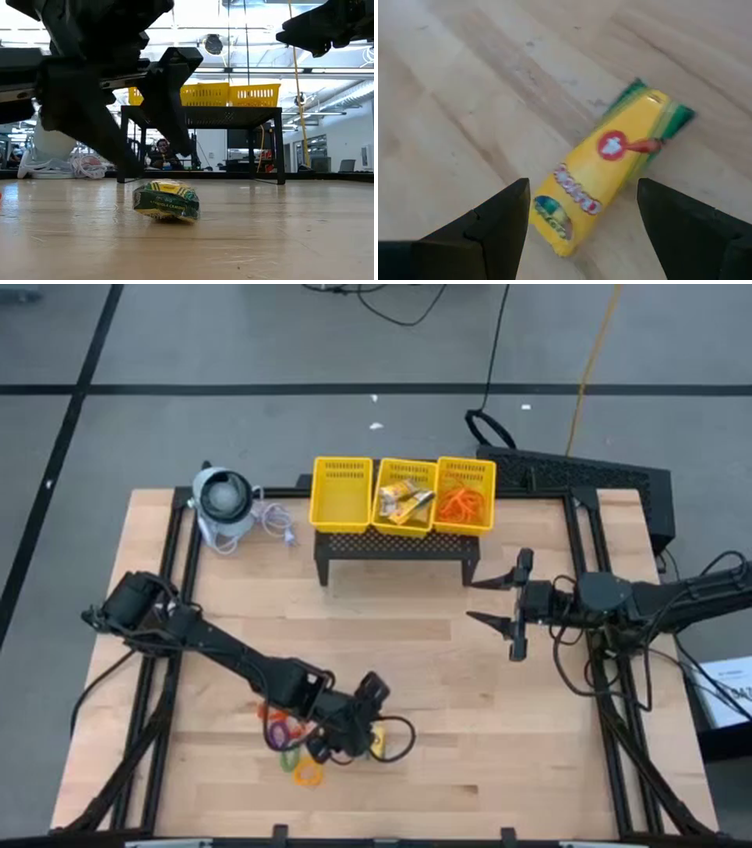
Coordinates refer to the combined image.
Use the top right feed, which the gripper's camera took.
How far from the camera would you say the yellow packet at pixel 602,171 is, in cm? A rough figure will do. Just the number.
11

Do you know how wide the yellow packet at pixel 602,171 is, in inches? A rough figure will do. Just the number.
1

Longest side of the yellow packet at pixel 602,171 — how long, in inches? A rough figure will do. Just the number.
4

